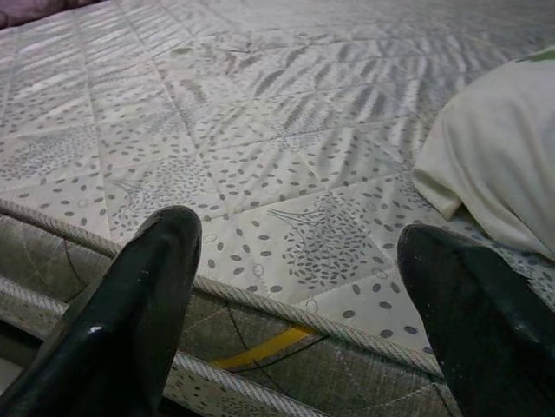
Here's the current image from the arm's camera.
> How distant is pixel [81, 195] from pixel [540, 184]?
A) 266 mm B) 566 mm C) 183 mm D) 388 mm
D)
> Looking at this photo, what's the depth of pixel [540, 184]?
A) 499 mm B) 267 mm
B)
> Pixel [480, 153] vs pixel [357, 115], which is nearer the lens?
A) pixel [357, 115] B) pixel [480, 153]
B)
